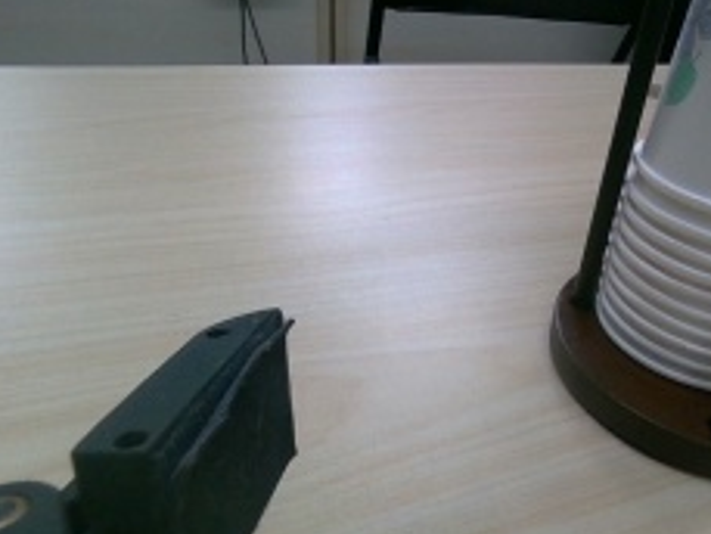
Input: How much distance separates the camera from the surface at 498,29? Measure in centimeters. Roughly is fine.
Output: About 155cm
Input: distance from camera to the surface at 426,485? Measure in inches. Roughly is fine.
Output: About 6in
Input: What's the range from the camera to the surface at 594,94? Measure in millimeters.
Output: About 474mm
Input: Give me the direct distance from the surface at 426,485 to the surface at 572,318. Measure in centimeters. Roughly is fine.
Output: About 7cm
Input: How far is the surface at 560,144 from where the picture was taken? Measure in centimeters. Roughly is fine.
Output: About 38cm
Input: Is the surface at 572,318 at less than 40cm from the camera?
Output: Yes
